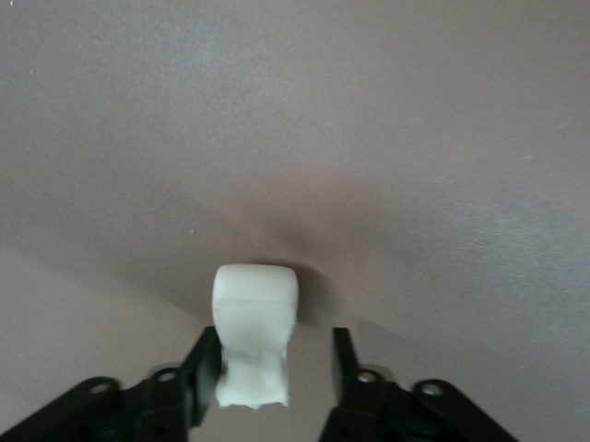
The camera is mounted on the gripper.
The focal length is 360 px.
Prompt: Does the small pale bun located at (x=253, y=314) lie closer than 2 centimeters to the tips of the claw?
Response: No

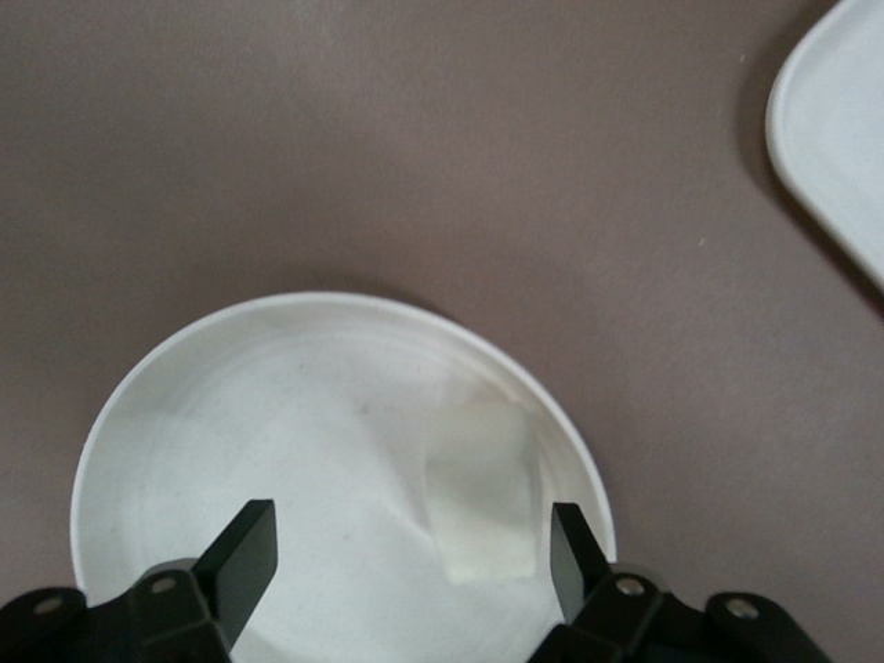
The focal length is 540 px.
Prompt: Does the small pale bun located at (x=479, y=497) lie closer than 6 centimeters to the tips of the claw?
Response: Yes

